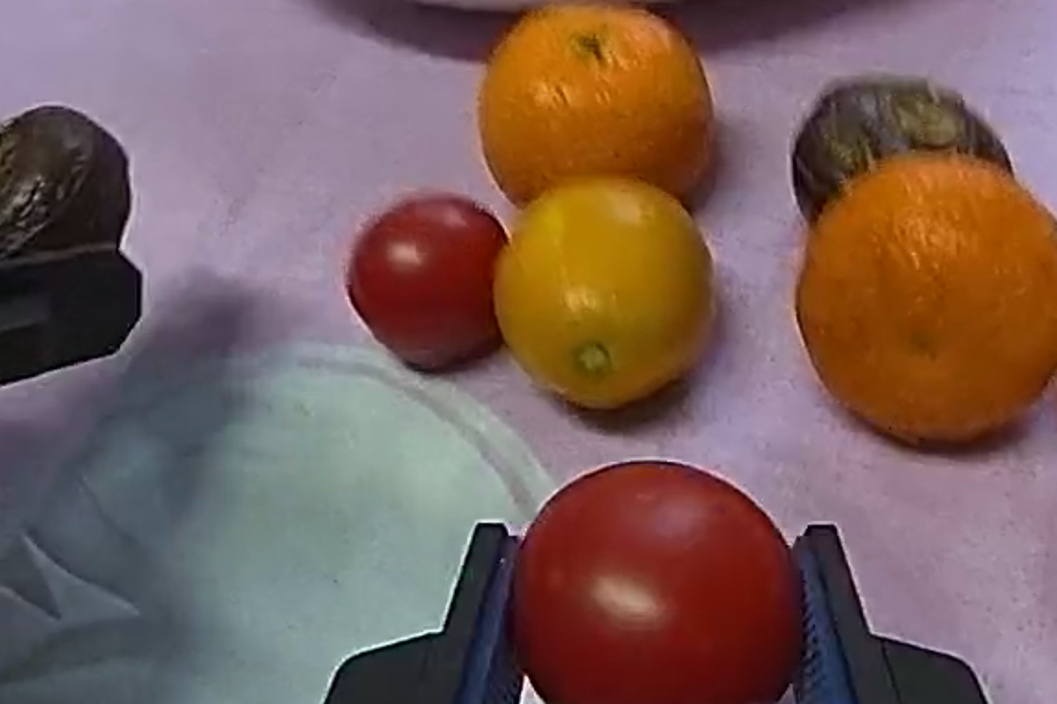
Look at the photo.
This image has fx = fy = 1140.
1. What is the distance between the camera and the bigger orange at pixel <934, 285>?
Approx. 161 millimetres
2. depth of the dark wrinkled fruit at pixel <41, 185>
Approx. 171 millimetres
3. will need to grip the bigger orange at pixel <934, 285>, how wide is it
Approx. 43 millimetres
